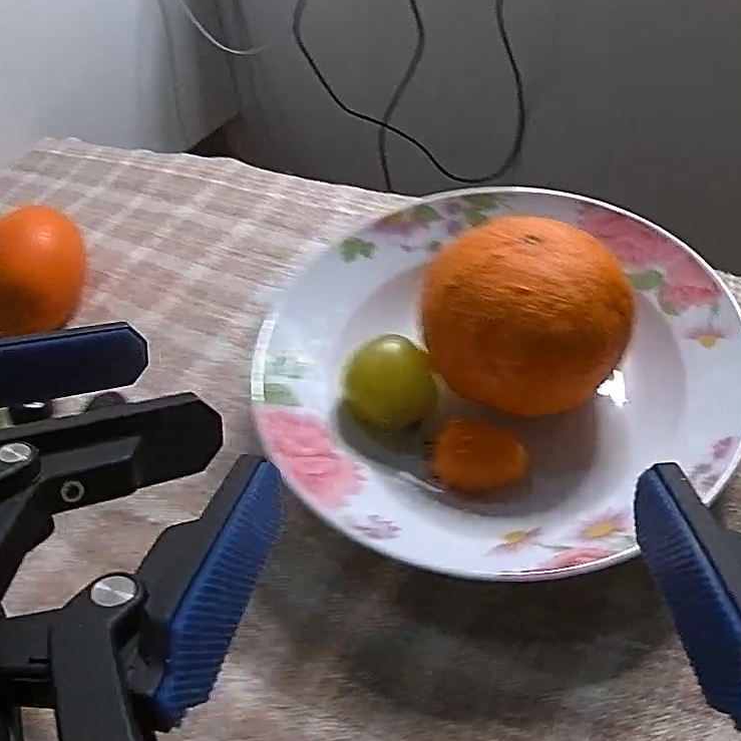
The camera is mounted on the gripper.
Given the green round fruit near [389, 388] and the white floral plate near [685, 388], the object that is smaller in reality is the green round fruit.
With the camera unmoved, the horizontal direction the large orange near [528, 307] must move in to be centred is left.
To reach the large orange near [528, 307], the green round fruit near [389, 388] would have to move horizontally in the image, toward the right.
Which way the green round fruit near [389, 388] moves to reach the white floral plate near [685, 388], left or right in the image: right.
